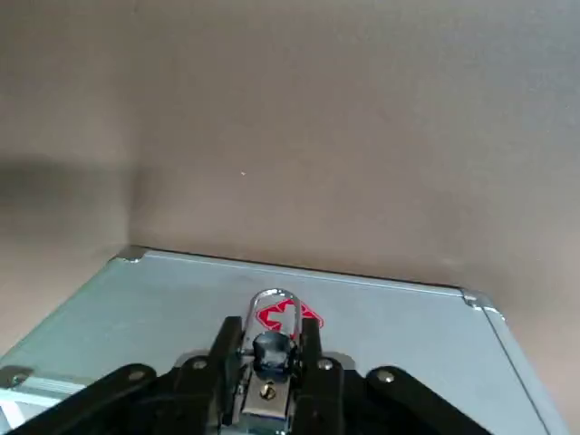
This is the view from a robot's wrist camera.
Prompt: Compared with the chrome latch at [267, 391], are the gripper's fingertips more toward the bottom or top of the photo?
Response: top

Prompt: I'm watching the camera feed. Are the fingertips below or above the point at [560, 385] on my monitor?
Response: above

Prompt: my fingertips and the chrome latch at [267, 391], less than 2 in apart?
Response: yes

